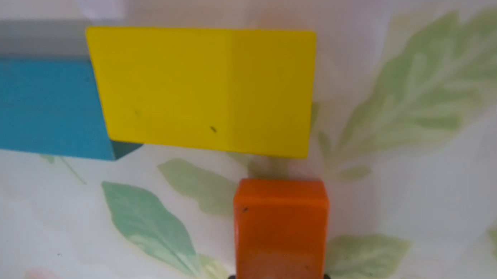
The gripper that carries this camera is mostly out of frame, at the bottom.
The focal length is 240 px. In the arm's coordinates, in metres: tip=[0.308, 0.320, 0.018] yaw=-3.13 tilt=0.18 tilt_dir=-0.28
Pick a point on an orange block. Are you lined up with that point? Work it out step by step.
Orange block: at (280, 238)
Going straight down, the gripper lands at: (280, 278)
Error right in the picture ≈ 0.001 m
Error up in the picture ≈ 0.028 m
Picture right, in the arm's axes = (cos(yaw), sin(yaw)) = (cos(-3.13), sin(-3.13)) = (-1.000, -0.012)
Picture up, in the arm's axes = (-sin(yaw), cos(yaw)) = (0.012, -1.000)
Move = error right * picture right + error up * picture up = 0.001 * (-1.000, -0.012) + 0.028 * (0.012, -1.000) = (-0.001, -0.028) m
Goal = tip + move = (0.308, 0.320) + (-0.001, -0.028) = (0.307, 0.292) m
Distance to move = sqrt((-0.001)^2 + (-0.028)^2) = 0.028 m
Lined up (within 0.02 m)? 0.028 >= 0.02, so no
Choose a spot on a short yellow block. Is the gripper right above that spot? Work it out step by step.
Short yellow block: at (204, 91)
Going straight down, the gripper lands at: (280, 278)
Error right in the picture ≈ -0.019 m
Error up in the picture ≈ 0.070 m
Picture right, in the arm's axes = (cos(yaw), sin(yaw)) = (cos(-3.13), sin(-3.13)) = (-1.000, -0.012)
Picture up, in the arm's axes = (-sin(yaw), cos(yaw)) = (0.012, -1.000)
Move = error right * picture right + error up * picture up = -0.019 * (-1.000, -0.012) + 0.070 * (0.012, -1.000) = (0.020, -0.070) m
Goal = tip + move = (0.308, 0.320) + (0.020, -0.070) = (0.328, 0.250) m
Distance to move = sqrt(0.020^2 + (-0.070)^2) = 0.073 m
Lined up (within 0.02 m)? 0.073 >= 0.02, so no
